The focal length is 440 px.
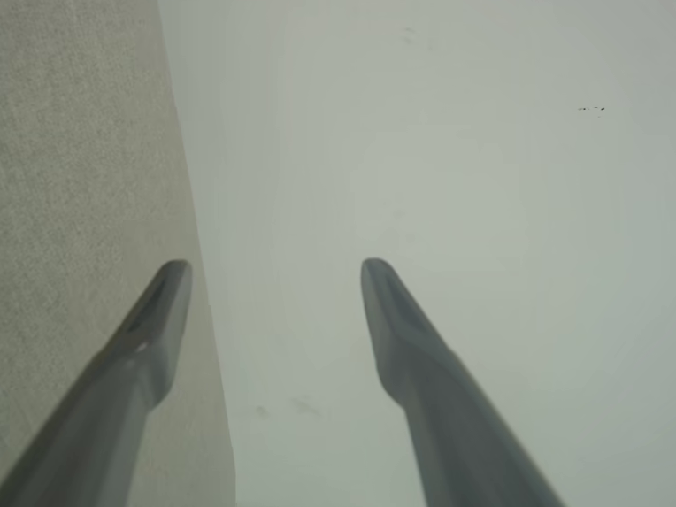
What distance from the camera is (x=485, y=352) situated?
847mm

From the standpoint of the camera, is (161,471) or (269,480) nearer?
(161,471)

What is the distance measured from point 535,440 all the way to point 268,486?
25.48 inches

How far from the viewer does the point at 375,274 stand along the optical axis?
101 millimetres

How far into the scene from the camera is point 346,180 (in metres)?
0.65

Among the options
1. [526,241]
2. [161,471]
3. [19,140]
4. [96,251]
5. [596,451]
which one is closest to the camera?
[19,140]

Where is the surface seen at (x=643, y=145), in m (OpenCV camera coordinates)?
(0.428, -0.152, 0.638)

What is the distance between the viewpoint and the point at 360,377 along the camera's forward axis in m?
0.89

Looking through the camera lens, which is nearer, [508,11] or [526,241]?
[508,11]

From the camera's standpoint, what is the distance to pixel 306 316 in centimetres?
79.5

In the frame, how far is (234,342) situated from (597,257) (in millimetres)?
648

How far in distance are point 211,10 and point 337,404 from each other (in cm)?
76.8

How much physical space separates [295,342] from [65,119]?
68.5 centimetres

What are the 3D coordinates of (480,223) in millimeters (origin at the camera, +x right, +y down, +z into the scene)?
(219, -48, 699)

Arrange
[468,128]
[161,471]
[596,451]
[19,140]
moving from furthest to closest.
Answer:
[596,451]
[468,128]
[161,471]
[19,140]

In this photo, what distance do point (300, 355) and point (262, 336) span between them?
0.281ft

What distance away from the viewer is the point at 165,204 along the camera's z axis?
1.049 ft

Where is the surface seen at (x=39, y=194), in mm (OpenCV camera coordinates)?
(-131, -26, 175)

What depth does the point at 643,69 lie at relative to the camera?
1.912 feet

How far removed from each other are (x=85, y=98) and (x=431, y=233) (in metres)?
0.57

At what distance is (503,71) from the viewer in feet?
1.90

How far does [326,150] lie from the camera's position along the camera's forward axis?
0.63 meters

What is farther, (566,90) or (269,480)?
(269,480)
